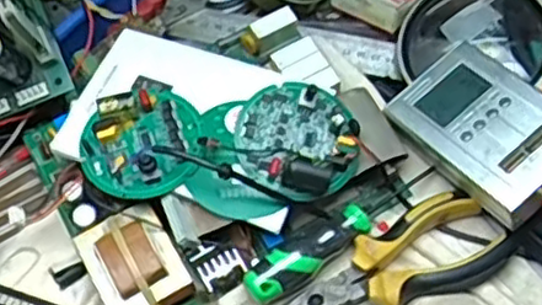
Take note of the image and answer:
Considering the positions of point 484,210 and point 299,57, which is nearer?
point 484,210

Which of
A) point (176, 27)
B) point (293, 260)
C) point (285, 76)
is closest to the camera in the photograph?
point (293, 260)

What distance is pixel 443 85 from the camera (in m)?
0.466

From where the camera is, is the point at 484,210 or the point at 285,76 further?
the point at 285,76

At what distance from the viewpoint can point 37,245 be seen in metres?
0.476

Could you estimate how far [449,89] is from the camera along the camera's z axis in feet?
1.526

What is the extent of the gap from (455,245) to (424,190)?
4.0cm

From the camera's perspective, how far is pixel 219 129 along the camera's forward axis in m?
0.459

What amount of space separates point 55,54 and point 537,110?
28.4 centimetres

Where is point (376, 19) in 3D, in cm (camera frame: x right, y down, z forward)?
(7.2, -9.1, 54.4)

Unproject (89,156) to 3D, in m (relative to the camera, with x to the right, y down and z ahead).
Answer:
(-0.103, 0.002, 0.448)

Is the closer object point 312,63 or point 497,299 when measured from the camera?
point 497,299

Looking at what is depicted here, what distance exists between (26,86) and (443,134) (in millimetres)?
251

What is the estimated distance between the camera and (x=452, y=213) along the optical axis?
46.2cm

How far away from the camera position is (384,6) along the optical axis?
1.766ft

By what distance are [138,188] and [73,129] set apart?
0.055 m

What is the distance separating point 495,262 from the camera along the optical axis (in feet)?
1.426

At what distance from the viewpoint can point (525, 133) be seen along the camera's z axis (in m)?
0.434

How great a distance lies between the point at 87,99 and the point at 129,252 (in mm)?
100

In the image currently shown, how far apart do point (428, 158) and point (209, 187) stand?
0.129 metres

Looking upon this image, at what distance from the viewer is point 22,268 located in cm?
46.9

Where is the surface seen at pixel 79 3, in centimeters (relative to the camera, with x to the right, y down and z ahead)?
(-12.5, -9.7, 51.8)

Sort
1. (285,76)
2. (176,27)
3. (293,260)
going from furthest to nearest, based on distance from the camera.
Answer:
(176,27) → (285,76) → (293,260)
